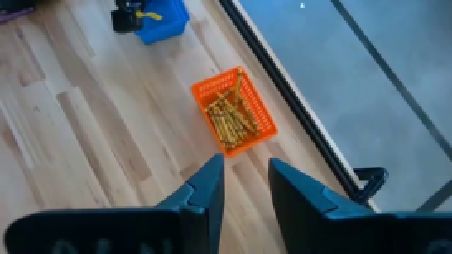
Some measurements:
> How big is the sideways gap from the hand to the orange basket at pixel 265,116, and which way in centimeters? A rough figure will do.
Should be 6cm to the right.
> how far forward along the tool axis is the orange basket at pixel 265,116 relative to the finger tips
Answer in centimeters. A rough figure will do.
33cm ahead.
